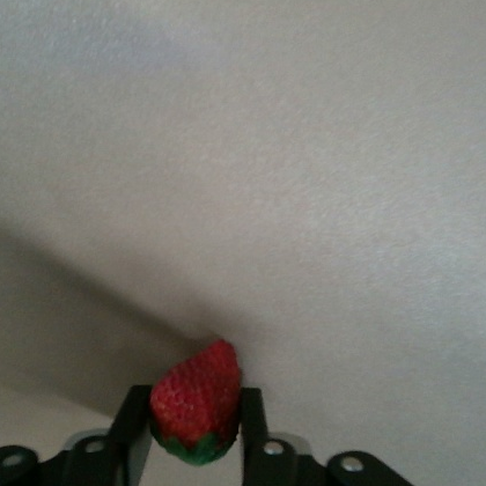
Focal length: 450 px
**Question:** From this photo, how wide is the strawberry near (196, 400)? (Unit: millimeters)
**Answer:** about 28 millimeters

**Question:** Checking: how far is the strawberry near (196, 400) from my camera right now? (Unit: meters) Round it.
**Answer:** about 0.13 meters

